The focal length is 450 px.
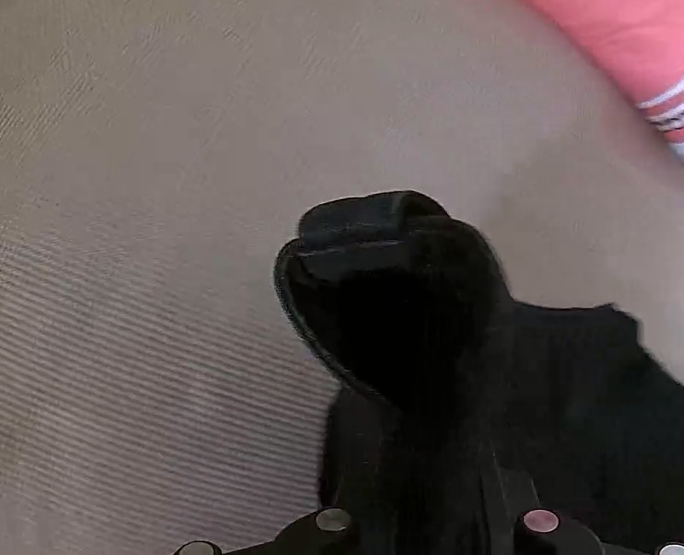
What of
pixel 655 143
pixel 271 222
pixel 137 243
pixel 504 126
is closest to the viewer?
pixel 137 243

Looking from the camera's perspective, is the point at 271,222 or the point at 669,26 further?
the point at 669,26

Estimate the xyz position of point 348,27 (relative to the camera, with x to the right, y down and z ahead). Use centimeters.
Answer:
(-0.3, -17.0, 27.2)

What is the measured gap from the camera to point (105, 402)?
0.168 meters

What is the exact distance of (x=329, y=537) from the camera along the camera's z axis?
0.070 m

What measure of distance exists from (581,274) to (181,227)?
0.270 m

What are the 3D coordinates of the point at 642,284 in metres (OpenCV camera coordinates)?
(0.261, 0.002, 0.329)

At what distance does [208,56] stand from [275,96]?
0.048 m

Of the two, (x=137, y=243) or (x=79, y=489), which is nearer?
(x=79, y=489)

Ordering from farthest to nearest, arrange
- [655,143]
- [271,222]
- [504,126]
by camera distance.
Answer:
[655,143] → [504,126] → [271,222]

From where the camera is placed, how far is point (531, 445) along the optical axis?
0.229 metres

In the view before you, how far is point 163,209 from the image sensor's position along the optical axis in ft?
0.654

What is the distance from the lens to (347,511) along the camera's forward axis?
78 millimetres

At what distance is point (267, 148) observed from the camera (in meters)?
0.227

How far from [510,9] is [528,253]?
0.861ft

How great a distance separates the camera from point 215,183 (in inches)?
8.37

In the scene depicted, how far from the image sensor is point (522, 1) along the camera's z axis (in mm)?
374

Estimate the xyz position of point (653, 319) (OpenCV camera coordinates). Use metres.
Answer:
(0.272, 0.034, 0.325)

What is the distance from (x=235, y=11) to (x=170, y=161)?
0.380ft

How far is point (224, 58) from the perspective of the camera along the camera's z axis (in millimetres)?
231

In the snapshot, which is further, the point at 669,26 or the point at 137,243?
the point at 669,26

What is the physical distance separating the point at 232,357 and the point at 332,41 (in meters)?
0.204
